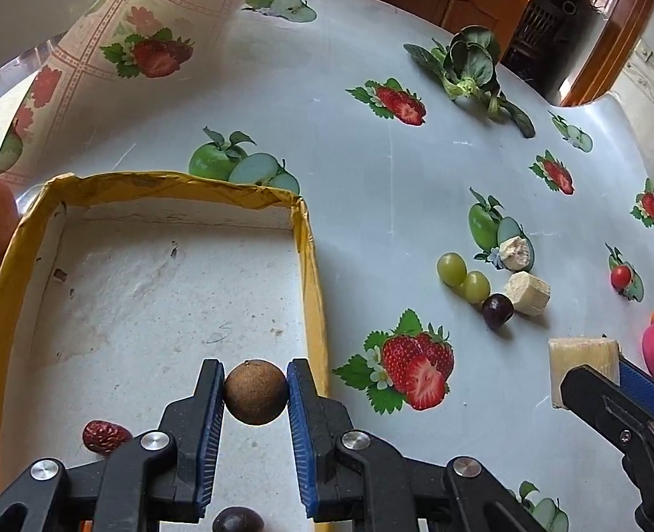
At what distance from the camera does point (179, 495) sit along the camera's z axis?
62 millimetres

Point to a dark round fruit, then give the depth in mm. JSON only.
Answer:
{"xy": [237, 529], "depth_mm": 148}

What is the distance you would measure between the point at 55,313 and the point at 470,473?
244 mm

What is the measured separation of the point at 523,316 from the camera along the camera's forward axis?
30.3cm

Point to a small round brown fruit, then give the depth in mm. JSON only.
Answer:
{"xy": [256, 392], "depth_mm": 105}

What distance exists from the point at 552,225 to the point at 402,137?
8.24 inches

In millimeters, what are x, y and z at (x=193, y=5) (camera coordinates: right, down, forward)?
(-133, -299, 322)

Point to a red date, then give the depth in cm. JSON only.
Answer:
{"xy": [105, 437], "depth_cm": 15.5}

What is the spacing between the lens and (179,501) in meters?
0.061

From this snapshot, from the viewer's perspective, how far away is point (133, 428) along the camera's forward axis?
17.7 cm

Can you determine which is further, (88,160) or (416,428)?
(88,160)

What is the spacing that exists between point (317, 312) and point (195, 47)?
301mm

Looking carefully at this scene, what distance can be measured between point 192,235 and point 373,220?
0.144 meters

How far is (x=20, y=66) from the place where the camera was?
1.230 ft

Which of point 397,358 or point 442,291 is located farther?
point 442,291

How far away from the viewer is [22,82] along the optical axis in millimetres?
354

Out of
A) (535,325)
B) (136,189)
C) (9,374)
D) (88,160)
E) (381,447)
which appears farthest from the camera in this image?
(535,325)

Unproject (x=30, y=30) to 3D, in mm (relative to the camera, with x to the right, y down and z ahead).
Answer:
(-888, -785, 702)

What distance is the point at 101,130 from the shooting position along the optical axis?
0.267 meters

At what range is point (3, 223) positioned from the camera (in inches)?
7.38
